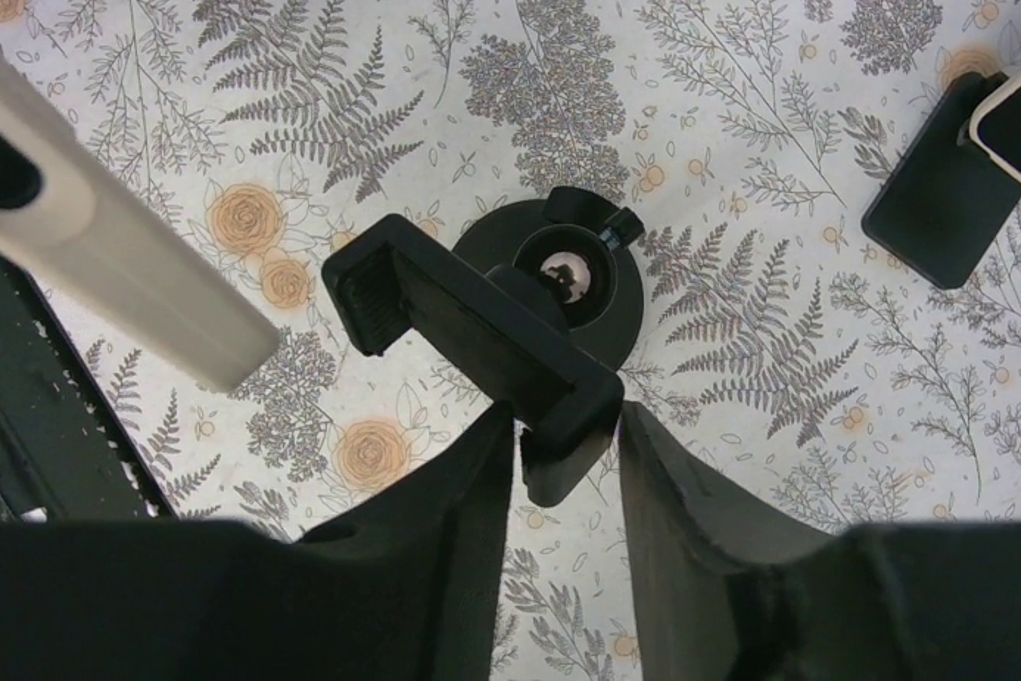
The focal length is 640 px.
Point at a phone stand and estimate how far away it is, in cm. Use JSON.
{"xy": [943, 205], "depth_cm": 36.7}
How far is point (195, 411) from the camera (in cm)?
34.8
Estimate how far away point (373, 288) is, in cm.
15.4
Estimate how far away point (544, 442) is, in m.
0.125
